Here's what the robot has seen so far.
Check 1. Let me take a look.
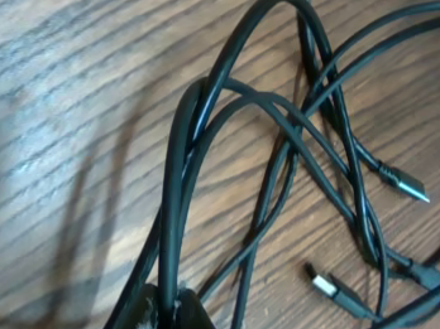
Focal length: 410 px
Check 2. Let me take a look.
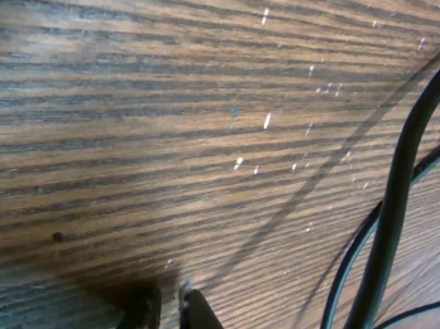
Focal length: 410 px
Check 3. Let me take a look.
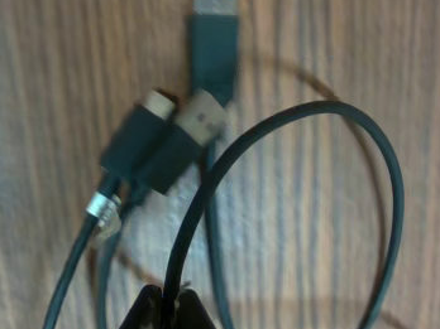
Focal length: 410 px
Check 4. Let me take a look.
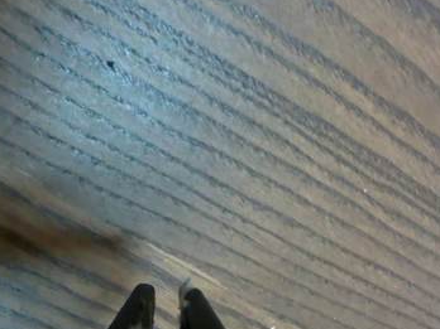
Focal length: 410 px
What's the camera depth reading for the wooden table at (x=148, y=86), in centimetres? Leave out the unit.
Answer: 10.3
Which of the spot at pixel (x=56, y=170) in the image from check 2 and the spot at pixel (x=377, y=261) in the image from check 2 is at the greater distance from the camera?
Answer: spot at pixel (x=377, y=261) in the image from check 2
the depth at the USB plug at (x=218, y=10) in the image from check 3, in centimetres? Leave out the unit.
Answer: 11.7
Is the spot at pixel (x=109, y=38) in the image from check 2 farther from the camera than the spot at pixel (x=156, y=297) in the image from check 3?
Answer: Nope.
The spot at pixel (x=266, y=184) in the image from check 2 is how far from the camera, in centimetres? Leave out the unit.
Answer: 10.0
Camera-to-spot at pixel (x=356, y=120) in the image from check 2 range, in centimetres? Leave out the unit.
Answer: 11.1
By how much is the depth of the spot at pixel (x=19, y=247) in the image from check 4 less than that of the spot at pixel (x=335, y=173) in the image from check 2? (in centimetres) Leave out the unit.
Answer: 2.2
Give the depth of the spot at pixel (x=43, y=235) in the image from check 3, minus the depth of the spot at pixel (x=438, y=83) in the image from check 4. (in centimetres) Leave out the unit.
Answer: -3.6
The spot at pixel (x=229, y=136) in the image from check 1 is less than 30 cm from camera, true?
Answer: Yep.
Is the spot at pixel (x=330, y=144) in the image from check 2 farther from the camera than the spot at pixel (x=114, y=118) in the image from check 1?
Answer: Nope.
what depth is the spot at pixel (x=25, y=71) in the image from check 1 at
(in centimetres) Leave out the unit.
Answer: 12.8
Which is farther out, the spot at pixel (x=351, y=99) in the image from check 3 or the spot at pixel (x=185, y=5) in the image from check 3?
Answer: spot at pixel (x=351, y=99) in the image from check 3
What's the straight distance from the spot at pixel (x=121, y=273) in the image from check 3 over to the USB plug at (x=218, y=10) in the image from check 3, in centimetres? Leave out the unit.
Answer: 8.7
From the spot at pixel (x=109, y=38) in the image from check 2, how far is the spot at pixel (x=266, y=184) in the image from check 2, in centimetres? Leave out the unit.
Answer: 5.5
